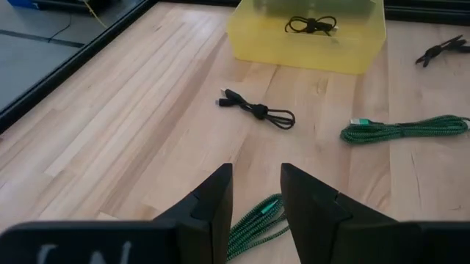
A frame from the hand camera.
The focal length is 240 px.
**Please say whether the yellow bin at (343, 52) lies to the right of the robot's hand.
Options: No | Yes**
Yes

**As viewed from the wrist camera, by how much is the yellow bin above or below the gripper's line?
Options: up: 2.0 inches | down: 2.0 inches**
up: 2.0 inches

**Compute the distance along the gripper's forward axis from the finger tips to the yellow bin.
Options: 18.2 inches | 12.0 inches**
12.0 inches

